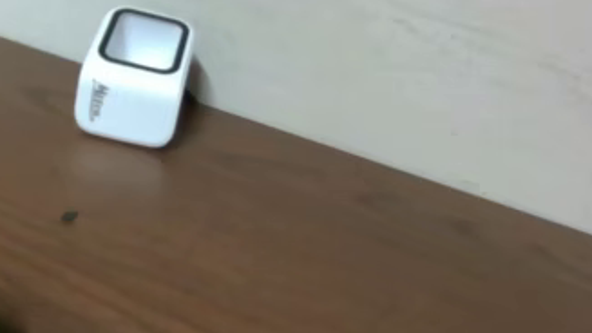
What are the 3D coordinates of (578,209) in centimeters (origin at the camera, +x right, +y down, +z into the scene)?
(27.7, 4.3, 60.4)

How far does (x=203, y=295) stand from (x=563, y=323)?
0.276 m

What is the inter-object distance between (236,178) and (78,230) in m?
0.156

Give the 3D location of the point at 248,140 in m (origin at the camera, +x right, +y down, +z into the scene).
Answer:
(-0.047, -0.025, 0.569)

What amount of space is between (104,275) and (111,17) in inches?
10.35

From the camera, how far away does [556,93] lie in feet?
1.845

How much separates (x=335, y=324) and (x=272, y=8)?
32.0 centimetres

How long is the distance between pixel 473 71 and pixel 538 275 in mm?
193

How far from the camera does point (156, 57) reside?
0.509m

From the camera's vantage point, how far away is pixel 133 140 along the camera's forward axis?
1.608 ft

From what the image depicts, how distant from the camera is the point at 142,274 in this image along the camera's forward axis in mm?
359

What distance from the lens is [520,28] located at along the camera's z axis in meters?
0.544

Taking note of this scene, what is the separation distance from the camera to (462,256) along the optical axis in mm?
494

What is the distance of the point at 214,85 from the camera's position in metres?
0.605

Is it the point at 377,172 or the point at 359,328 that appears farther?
the point at 377,172

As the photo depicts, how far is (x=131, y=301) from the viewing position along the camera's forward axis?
33.6cm

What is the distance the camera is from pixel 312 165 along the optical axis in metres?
0.561

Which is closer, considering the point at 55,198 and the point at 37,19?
the point at 55,198

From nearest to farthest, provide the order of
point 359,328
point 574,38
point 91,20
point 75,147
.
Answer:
point 359,328
point 75,147
point 574,38
point 91,20

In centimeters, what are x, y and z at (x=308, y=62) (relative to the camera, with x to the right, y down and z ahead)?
(1.0, -10.1, 58.2)

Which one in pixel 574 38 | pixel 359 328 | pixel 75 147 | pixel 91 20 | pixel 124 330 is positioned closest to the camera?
pixel 124 330

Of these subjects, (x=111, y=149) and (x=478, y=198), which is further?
(x=478, y=198)

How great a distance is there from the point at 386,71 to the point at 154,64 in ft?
0.720
